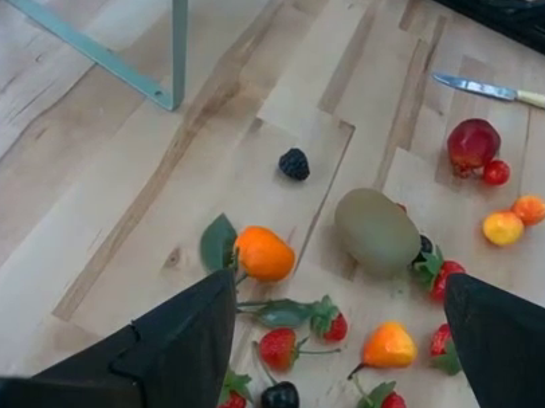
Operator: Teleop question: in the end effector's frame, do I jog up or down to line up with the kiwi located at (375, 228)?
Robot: down
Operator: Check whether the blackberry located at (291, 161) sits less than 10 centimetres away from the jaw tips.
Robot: Nope
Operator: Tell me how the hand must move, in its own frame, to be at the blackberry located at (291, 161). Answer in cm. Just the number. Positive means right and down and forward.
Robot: [-2, 3, 25]
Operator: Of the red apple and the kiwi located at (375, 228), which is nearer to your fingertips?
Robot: kiwi
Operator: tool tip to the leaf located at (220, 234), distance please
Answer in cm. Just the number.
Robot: 22
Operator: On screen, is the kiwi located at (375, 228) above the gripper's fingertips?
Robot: Yep
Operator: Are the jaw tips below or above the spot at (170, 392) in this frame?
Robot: Above
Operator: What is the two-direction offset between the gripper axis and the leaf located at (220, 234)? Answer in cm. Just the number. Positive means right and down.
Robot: [-7, 7]
